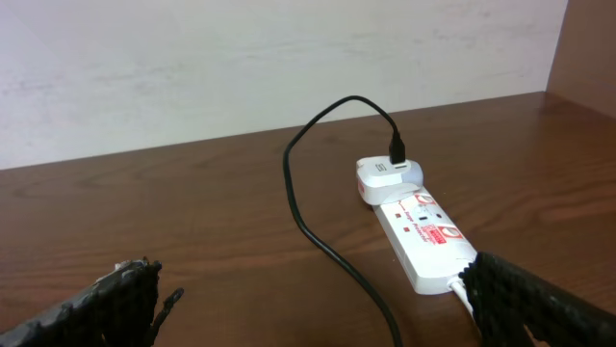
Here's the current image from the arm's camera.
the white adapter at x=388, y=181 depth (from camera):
13.3 in
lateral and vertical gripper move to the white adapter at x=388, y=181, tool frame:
3.5 in right / 3.1 in down
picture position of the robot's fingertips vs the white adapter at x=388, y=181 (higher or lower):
lower
